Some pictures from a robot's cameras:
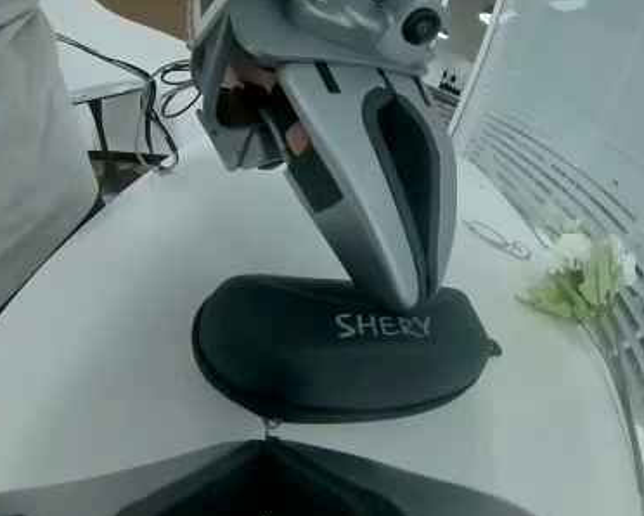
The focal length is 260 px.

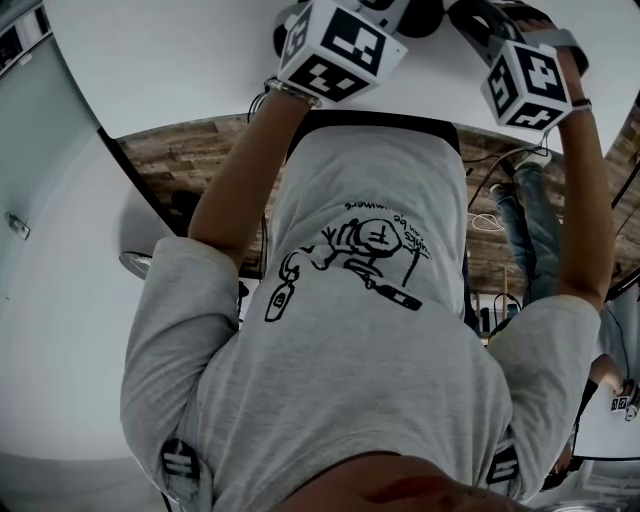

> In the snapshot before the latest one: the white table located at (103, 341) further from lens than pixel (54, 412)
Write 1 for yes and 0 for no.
1
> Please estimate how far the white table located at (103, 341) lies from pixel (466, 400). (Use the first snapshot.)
~9.4 inches
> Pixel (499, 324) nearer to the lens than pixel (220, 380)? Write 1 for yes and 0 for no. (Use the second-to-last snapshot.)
0
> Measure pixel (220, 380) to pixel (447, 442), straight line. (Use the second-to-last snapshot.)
~5.4 inches
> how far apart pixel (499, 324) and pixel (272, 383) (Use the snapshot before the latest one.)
~8.9 inches
